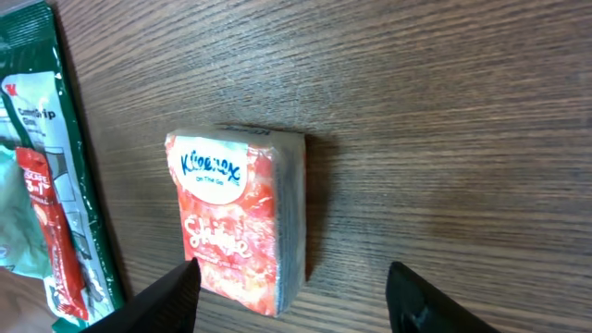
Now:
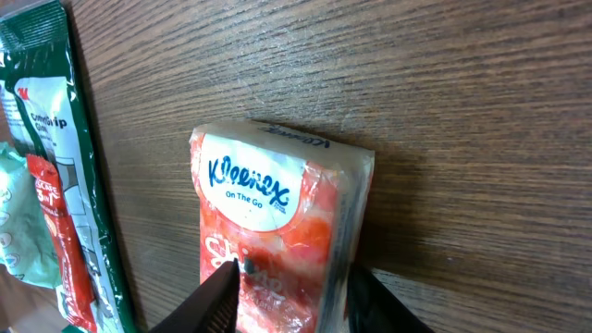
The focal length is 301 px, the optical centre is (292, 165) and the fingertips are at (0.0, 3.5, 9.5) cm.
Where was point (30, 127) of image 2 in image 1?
[18, 122]
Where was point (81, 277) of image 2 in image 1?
[72, 265]
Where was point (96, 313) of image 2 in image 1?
[87, 299]
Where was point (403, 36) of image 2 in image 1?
[336, 19]
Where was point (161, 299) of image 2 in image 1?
[150, 277]
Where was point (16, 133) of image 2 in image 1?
[1, 130]
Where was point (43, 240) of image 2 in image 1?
[31, 233]
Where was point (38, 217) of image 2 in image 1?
[26, 210]
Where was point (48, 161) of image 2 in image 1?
[37, 152]
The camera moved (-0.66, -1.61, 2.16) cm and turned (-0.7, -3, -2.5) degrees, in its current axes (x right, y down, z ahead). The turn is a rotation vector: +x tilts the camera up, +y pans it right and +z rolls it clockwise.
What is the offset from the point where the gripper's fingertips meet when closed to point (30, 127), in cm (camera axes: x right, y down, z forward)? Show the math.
In image 1: (18, 122)
Lens distortion: small
Corrected for the turn = (18, 122) rotated by (0.7, 3, 2.5) degrees = (47, 109)
Shift in y = 109 - 127 = -18 px
Pixels from centre = 109 - 165 = -56 px
Depth = (focal length · move down - pixels from centre · move ahead) / shift = (301 · (-1.61) - (-56) · 2.16) / (-18) = (-484.61 - (-120.96)) / (-18) = -363.65 / (-18) = 20.2 cm
Right of the camera ≈ -17.8 cm
Down from the camera ≈ -2.6 cm
Offset = (right, down, depth) - fingertips = (-17.8, -2.6, 20.2) - (0.0, 3.5, 9.5) = (-17.8, -6.1, 10.7) cm
If I closed now, would that point be between the fingertips? no
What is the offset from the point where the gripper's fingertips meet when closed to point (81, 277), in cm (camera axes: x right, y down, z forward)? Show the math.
In image 1: (72, 265)
Lens distortion: small
Corrected for the turn = (72, 265) rotated by (0.7, 3, 2.5) degrees = (92, 248)
Shift in y = 248 - 277 = -29 px
Pixels from centre = 248 - 165 = 83 px
Depth = (focal length · move down - pixels from centre · move ahead) / shift = (301 · (-1.61) - 83 · 2.16) / (-29) = (-484.61 - 179.28) / (-29) = -663.89 / (-29) = 22.9 cm
Right of the camera ≈ -16.3 cm
Down from the camera ≈ 8.6 cm
Offset = (right, down, depth) - fingertips = (-16.3, 8.6, 22.9) - (0.0, 3.5, 9.5) = (-16.3, 5.1, 13.4) cm
If I closed now, would that point be between the fingertips? no
